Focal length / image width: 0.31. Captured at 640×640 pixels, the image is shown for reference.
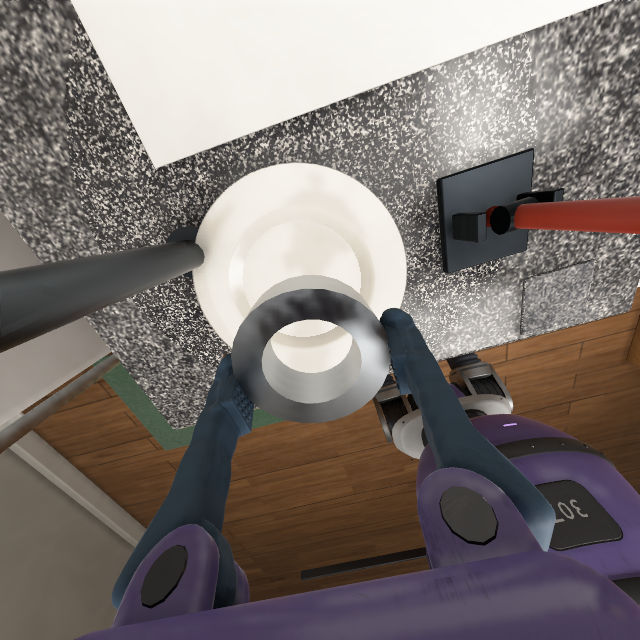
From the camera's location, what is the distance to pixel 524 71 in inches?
8.80

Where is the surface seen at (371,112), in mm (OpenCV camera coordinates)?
(52, -210, 232)

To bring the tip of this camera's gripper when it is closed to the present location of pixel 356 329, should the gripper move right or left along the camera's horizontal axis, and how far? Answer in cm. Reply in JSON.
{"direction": "right", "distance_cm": 1.9}

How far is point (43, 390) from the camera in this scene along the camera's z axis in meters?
0.442

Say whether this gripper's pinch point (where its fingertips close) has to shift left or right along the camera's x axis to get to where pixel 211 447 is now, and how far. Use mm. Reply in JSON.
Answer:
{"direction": "left", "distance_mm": 36}

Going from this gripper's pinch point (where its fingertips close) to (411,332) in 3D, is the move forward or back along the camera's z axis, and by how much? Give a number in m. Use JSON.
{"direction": "back", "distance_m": 0.027}

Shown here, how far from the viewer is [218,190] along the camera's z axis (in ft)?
0.836

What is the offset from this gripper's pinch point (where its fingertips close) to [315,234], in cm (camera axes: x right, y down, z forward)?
(-0.3, -12.1, 13.8)

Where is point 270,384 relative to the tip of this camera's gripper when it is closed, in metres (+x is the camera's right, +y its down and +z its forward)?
(-0.022, 0.013, -0.020)

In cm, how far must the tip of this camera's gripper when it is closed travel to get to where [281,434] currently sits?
175.5

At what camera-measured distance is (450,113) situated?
0.770 feet

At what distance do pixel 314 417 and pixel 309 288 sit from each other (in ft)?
0.235

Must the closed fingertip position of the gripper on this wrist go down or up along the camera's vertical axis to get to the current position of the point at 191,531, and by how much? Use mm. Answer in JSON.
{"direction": "down", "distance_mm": 32}

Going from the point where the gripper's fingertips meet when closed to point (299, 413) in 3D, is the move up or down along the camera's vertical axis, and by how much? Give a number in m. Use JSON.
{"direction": "down", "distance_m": 0.031}

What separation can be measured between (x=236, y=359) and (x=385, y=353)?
0.070m

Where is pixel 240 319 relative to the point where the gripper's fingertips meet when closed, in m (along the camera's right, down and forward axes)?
(-0.102, -0.020, 0.166)

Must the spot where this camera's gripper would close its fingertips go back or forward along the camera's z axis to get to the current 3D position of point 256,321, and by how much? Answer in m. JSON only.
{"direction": "back", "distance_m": 0.035}

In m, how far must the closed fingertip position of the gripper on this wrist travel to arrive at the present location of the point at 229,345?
0.215

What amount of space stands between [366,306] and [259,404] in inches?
2.91

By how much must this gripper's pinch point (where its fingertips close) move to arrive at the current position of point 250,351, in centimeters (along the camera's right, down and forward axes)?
(-3.0, -0.5, -2.9)
